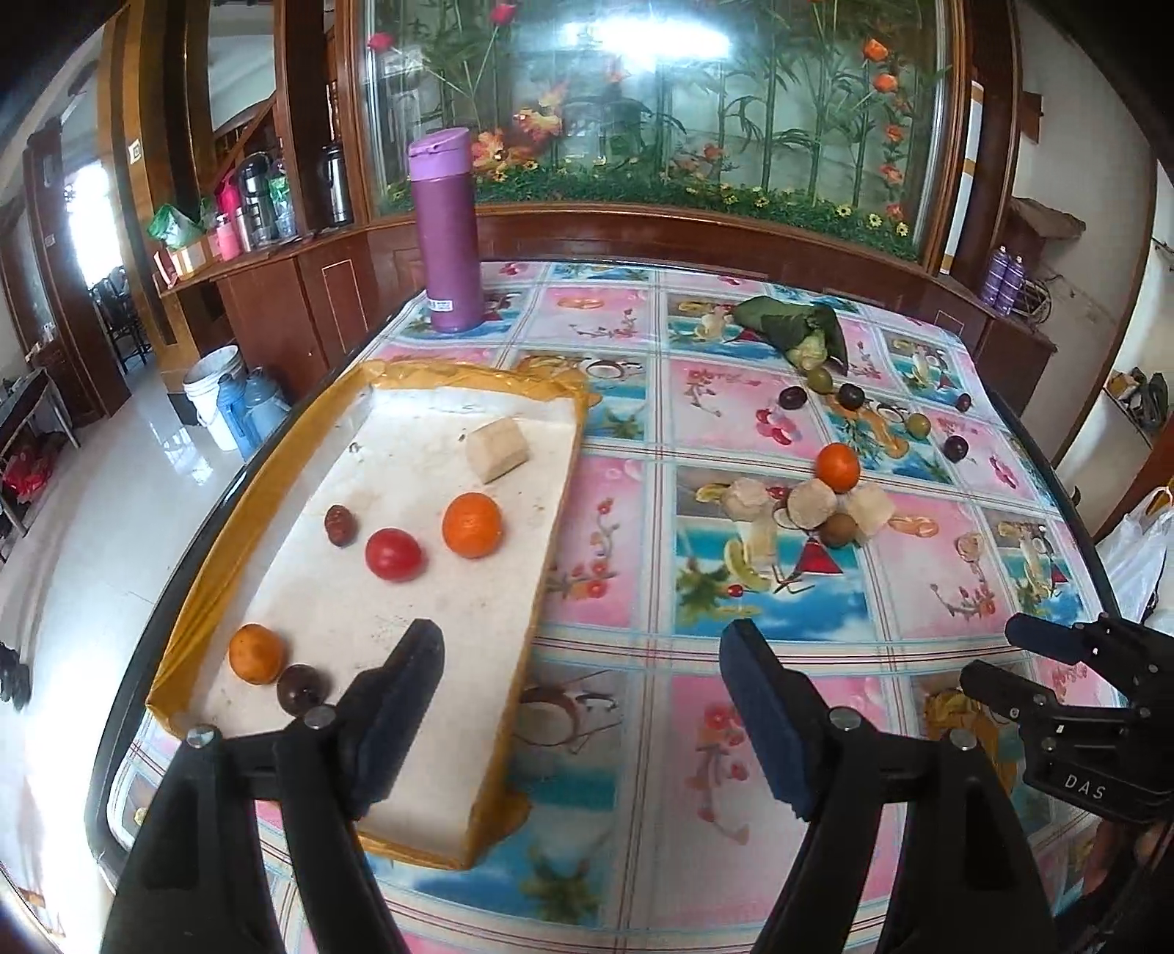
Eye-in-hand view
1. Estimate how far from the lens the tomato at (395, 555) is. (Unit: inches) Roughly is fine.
Roughly 9 inches.
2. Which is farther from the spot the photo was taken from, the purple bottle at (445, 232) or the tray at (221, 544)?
I'd go with the purple bottle.
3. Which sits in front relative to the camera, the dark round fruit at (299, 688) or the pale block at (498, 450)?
The dark round fruit, I think.
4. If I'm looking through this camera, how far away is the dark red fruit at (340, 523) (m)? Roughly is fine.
Its depth is about 0.25 meters.
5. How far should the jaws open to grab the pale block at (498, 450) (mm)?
39 millimeters wide.
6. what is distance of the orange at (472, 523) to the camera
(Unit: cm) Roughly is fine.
It's about 23 centimeters away.
